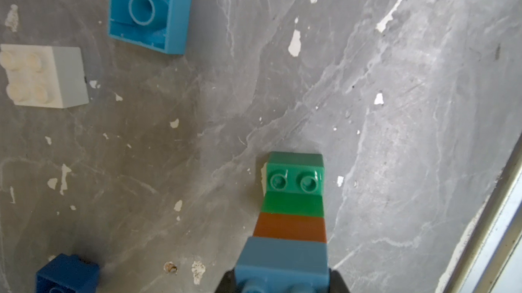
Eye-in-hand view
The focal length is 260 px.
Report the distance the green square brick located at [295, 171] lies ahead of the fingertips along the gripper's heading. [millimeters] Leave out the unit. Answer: 46
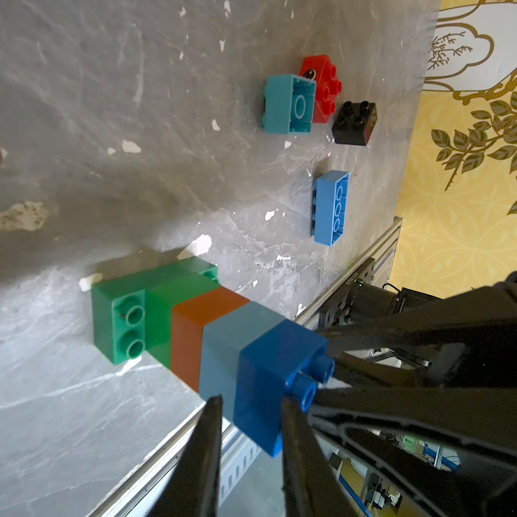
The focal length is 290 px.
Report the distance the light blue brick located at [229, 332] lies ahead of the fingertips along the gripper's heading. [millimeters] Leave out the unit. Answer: 24
